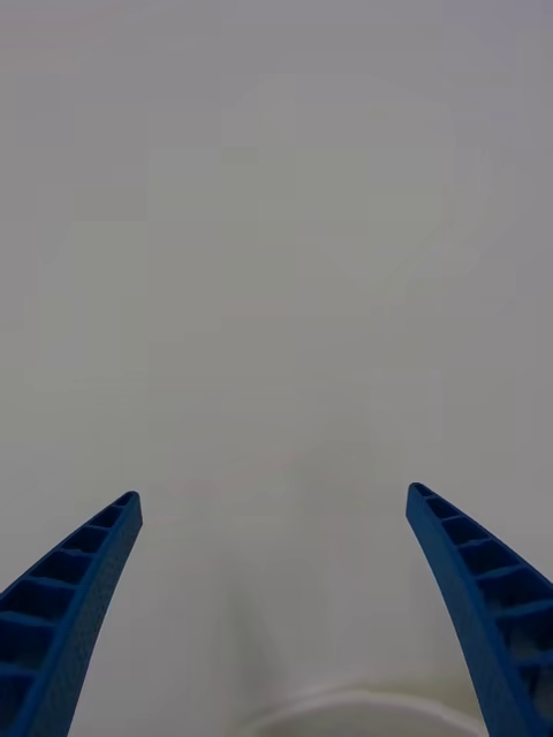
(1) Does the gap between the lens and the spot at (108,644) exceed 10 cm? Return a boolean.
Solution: true
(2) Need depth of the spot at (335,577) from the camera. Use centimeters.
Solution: About 21.6 cm.
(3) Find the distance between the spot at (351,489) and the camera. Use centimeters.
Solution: I'd estimate 21.9 cm.
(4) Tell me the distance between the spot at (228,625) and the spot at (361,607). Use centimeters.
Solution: I get 6.4 cm.
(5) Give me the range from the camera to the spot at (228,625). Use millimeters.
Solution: 217 mm or so.
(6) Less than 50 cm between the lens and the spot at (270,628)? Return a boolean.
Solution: true
